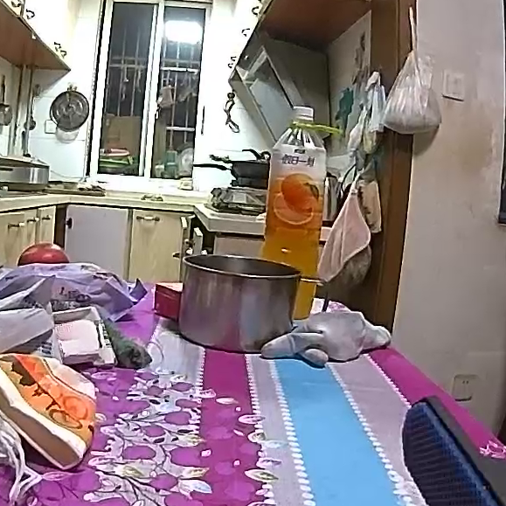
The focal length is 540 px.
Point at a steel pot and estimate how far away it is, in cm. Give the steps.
Location: (239, 298)
Edges: (181, 296), (294, 312)
Size in the image = √((294 − 181)² + (312 − 296)²) = 114 px
Real size ≈ 13.7 cm
Distance from the camera = focal length × real size / size in the image = 540 × 13.7 / 114 = 64.9 cm
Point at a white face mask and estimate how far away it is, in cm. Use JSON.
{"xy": [5, 450], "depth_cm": 30.8}
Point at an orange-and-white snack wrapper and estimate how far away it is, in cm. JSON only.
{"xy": [37, 390], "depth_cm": 36.2}
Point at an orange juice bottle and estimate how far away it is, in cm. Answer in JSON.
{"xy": [295, 196], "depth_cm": 76.3}
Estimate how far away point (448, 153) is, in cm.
161.6
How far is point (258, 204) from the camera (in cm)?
246.5
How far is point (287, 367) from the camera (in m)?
0.563
